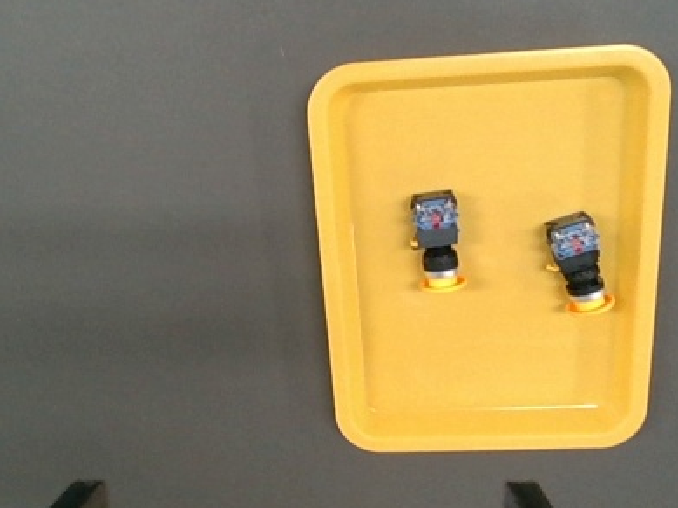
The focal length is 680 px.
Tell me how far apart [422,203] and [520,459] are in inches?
10.56

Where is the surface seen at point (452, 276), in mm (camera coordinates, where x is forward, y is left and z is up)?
(542, -91, -18)

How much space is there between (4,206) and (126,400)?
0.209m

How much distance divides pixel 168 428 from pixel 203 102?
312 mm

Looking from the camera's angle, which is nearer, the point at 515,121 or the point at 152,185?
the point at 515,121

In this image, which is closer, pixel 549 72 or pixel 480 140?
pixel 549 72

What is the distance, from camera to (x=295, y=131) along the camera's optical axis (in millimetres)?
549

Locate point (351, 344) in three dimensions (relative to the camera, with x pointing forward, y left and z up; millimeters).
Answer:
(580, -10, -78)

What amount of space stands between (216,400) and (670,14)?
1.623ft

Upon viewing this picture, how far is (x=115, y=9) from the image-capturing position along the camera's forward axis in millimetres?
534

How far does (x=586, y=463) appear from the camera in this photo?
0.613 m

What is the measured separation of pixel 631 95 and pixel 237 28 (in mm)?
305

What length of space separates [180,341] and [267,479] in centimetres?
16.3

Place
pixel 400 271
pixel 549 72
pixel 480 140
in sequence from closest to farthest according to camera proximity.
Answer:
1. pixel 549 72
2. pixel 480 140
3. pixel 400 271

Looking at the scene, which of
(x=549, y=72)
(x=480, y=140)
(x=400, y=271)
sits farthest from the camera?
(x=400, y=271)

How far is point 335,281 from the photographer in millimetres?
553

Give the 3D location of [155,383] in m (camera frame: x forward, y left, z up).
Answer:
(0.632, 0.172, -0.122)

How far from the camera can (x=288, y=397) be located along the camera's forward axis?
62.3 centimetres

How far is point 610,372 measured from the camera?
1.909 feet

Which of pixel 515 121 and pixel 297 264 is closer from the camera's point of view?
pixel 515 121

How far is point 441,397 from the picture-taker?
607 mm

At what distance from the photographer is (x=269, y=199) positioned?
1.866 ft

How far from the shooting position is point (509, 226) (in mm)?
554
